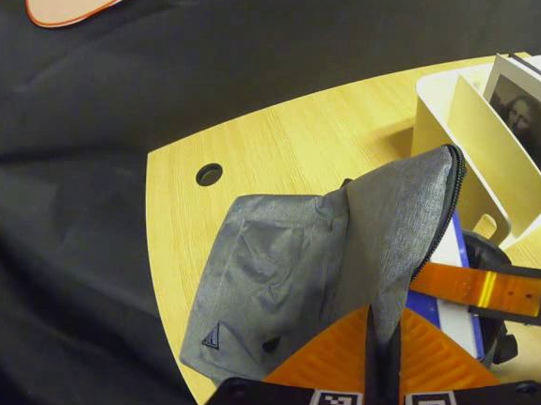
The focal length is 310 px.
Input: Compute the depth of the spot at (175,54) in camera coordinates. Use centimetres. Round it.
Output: 46 centimetres.
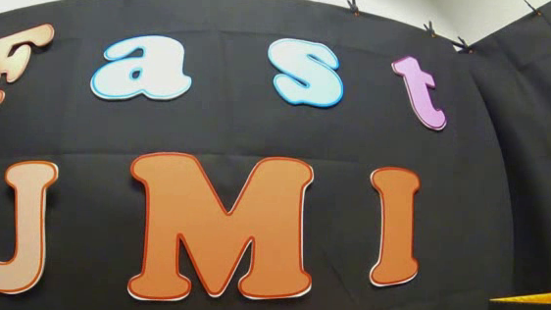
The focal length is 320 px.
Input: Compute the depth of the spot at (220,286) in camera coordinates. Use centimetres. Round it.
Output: 54 centimetres.
